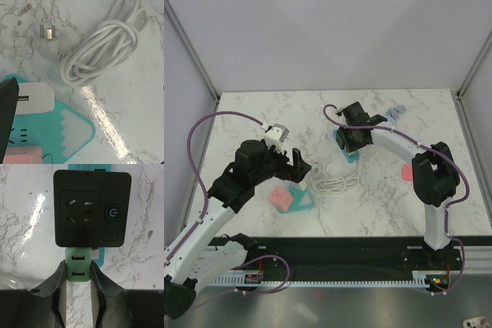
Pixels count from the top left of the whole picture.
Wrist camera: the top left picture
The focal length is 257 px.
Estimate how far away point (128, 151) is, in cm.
37.4
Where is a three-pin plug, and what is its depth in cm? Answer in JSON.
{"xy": [47, 33], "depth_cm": 35.2}
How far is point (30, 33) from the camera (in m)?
0.370
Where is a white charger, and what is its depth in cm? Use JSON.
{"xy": [36, 97], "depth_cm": 26.2}
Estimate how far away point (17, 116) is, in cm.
30.9
